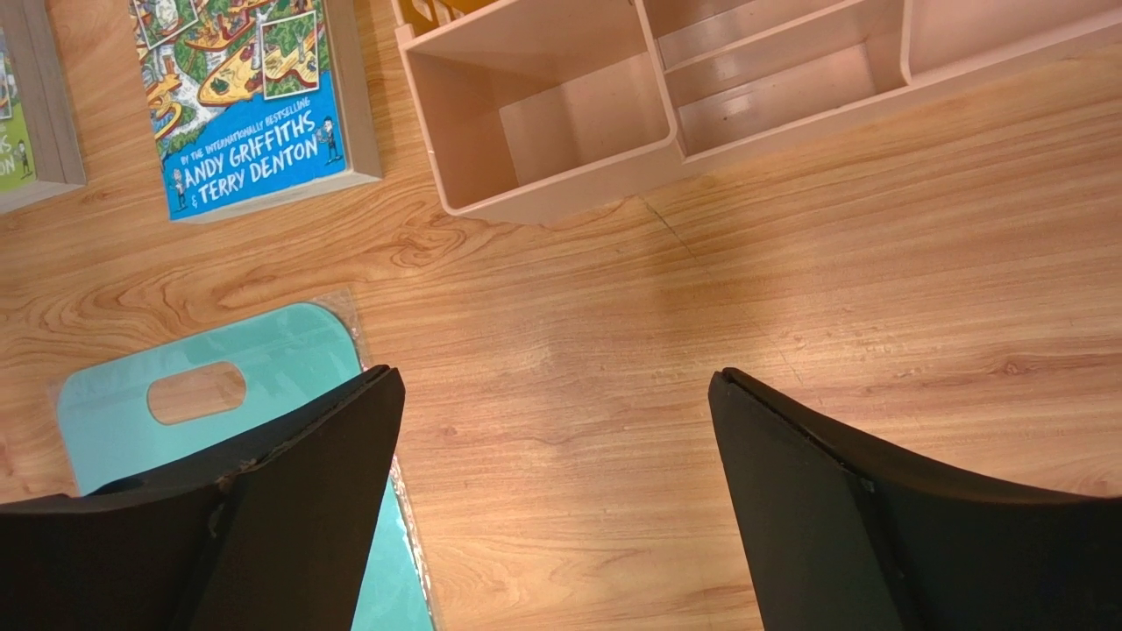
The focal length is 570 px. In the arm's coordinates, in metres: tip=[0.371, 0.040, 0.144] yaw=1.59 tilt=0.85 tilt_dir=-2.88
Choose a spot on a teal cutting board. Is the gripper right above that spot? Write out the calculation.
Teal cutting board: at (290, 347)
Going straight down, the gripper lands at: (627, 331)
Error right in the picture ≈ -0.200 m
Error up in the picture ≈ -0.012 m
Picture right, in the arm's axes = (cos(yaw), sin(yaw)) = (cos(1.59), sin(1.59)) = (-0.019, 1.000)
Picture up, in the arm's axes = (-sin(yaw), cos(yaw)) = (-1.000, -0.019)
Move = error right × picture right + error up × picture up = -0.200 × (-0.019, 1.000) + (-0.012) × (-1.000, -0.019) = (0.016, -0.200) m
New position = tip + move = (0.371, 0.040) + (0.016, -0.200) = (0.387, -0.160) m
Distance to move = √(0.016² + (-0.200)²) = 0.201 m
Lined up (within 0.02 m)? 0.201 ≥ 0.02, so no
